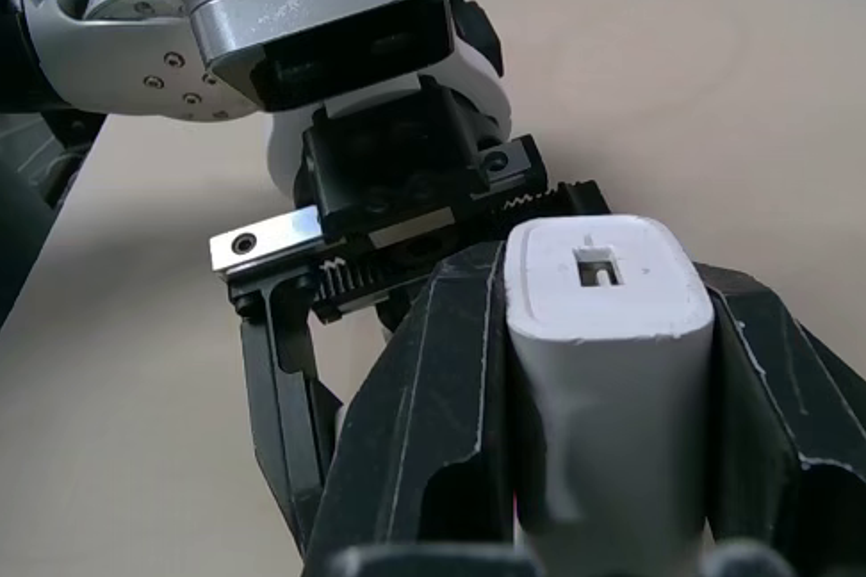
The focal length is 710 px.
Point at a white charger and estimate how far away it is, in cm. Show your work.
Pixel: (606, 300)
Edges: (537, 412), (704, 412)
Apparent size = 704 - 537 = 167 px
Physical size: about 1.7 cm
Depth = focal length * physical size / apparent size = 710 * 1.7 / 167 = 7.2 cm
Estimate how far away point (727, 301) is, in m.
0.08
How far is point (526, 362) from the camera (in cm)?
7.0
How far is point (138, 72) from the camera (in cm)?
22.4
